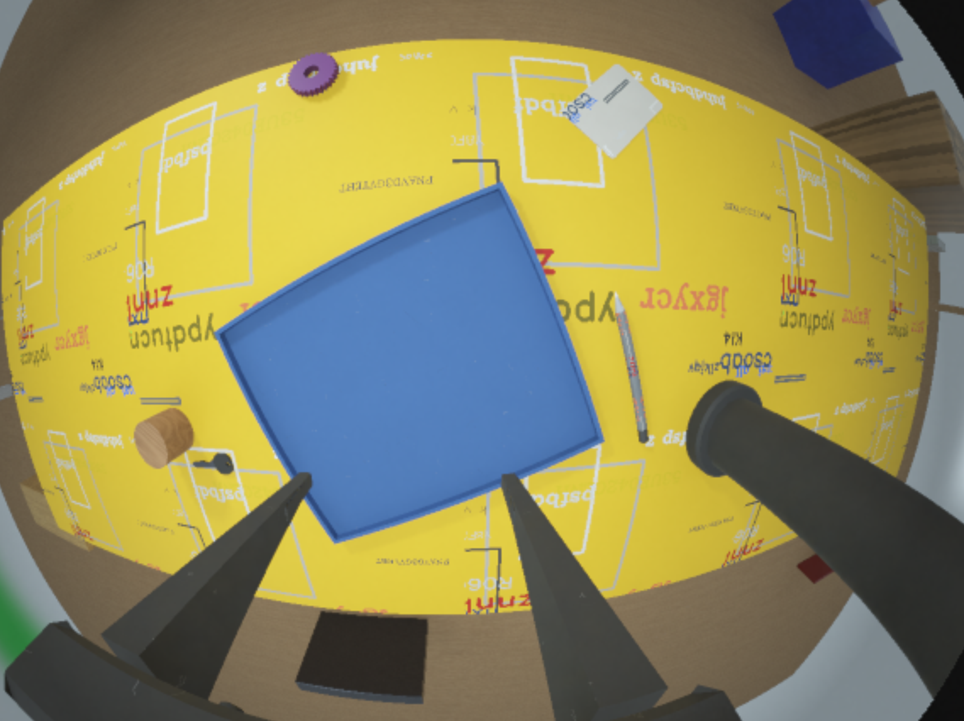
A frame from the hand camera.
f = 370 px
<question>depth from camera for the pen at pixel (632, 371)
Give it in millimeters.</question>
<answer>254</answer>
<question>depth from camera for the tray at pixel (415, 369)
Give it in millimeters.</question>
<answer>262</answer>
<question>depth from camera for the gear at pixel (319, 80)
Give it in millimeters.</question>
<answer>207</answer>
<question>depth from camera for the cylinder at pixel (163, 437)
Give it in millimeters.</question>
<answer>241</answer>
